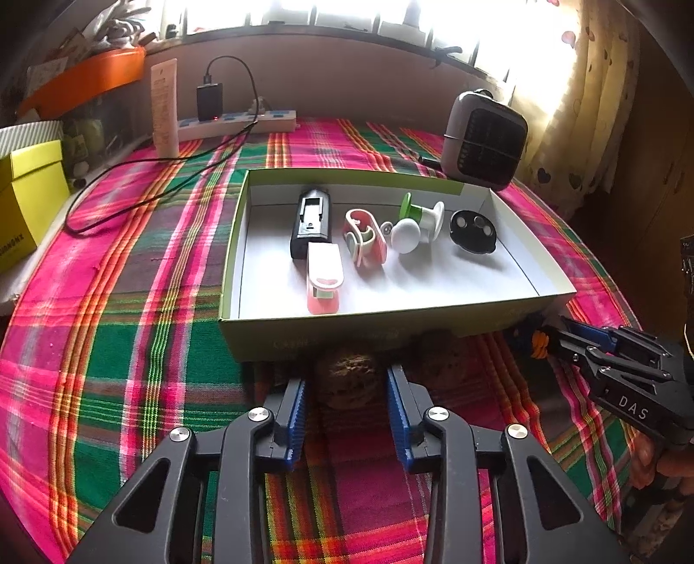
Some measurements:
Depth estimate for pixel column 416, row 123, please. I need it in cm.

That's 54.3 centimetres.

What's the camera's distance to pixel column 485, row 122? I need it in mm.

Pixel column 485, row 122 sits about 252 millimetres away.

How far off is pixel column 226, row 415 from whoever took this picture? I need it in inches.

Approximately 4.2 inches.

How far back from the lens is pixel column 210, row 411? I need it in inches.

Approximately 4.1 inches.

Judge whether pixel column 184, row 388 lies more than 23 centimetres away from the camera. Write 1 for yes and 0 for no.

0

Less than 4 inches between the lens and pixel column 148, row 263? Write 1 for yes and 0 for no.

0

